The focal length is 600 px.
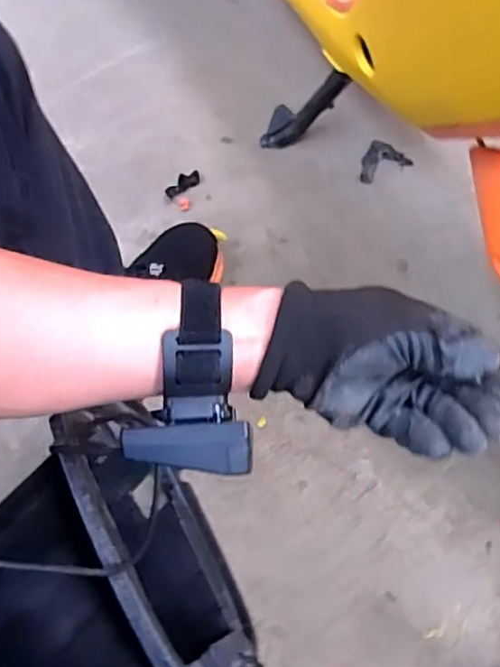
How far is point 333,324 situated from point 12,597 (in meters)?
0.345

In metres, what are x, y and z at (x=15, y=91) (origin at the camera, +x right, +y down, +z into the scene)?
(-0.132, -0.142, 0.363)

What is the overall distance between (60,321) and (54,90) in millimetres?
741

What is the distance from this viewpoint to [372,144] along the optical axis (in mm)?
844

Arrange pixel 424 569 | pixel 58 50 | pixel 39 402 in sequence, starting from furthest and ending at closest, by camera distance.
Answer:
1. pixel 58 50
2. pixel 424 569
3. pixel 39 402

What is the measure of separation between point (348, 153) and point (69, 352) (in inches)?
25.58

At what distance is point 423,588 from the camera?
626 millimetres

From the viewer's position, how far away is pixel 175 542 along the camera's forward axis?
0.627 meters

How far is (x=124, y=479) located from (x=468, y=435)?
433mm

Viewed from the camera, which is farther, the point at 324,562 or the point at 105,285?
the point at 324,562

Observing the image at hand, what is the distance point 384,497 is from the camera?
0.664m

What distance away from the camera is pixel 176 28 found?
0.987 metres

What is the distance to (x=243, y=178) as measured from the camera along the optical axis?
848 millimetres

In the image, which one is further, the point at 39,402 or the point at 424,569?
the point at 424,569

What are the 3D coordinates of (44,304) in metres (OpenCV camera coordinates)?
(-0.095, -0.015, 0.299)

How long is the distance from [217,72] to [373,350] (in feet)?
2.596

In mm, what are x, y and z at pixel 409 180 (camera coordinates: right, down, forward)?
(232, -221, 820)

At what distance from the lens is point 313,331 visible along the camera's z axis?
1.045ft

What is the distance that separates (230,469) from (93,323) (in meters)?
0.107

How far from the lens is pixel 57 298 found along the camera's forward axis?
303mm

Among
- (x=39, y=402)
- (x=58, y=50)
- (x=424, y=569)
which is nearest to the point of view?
(x=39, y=402)

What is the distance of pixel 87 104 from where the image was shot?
3.024 ft
